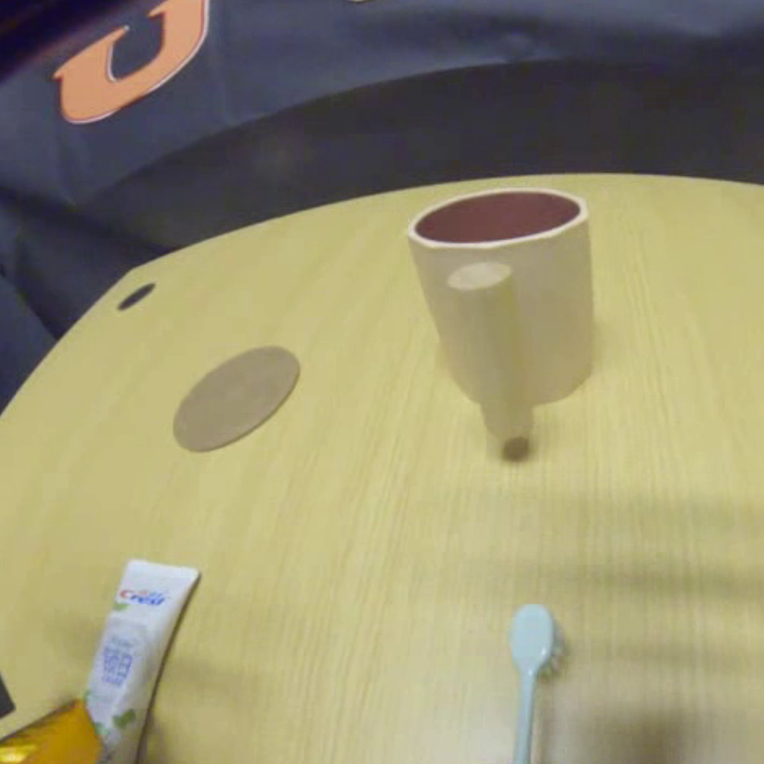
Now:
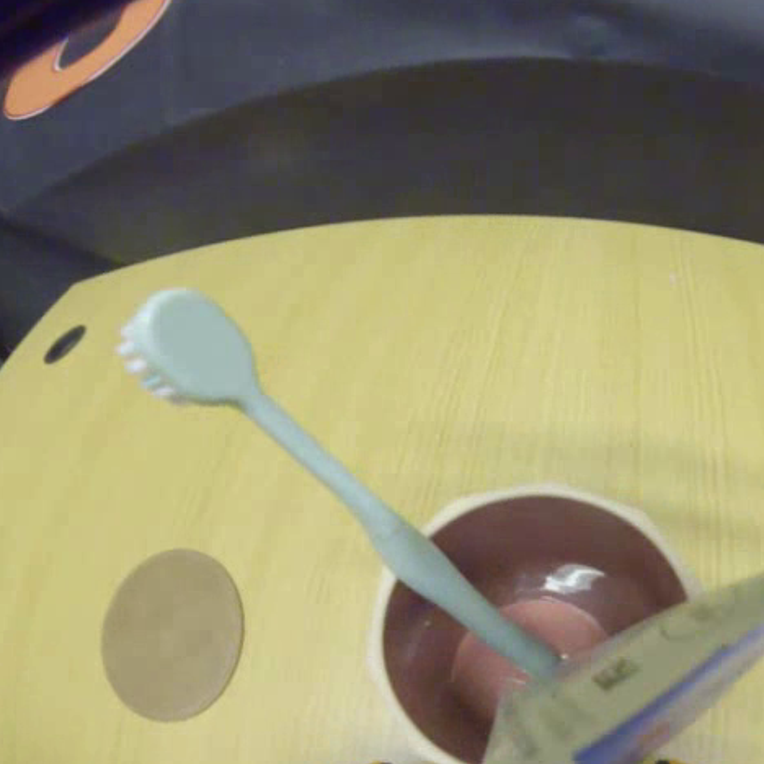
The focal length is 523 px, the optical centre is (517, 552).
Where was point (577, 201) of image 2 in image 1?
[525, 163]
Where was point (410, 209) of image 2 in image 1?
[406, 183]
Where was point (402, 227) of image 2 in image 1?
[402, 194]
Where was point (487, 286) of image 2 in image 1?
hidden
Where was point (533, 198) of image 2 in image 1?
[494, 164]
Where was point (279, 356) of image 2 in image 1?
[322, 260]
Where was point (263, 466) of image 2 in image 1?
[316, 304]
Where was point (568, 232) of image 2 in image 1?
[522, 183]
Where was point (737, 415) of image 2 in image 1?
[644, 245]
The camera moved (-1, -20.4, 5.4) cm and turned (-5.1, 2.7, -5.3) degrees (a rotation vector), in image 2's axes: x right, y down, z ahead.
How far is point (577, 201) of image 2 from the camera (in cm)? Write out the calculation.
Match in image 1: (525, 163)
Lens distortion: too large to triangulate
Estimated depth: about 32.6 cm
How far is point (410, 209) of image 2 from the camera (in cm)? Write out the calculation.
Match in image 1: (406, 183)
Lens distortion: too large to triangulate
Estimated depth: about 34.7 cm
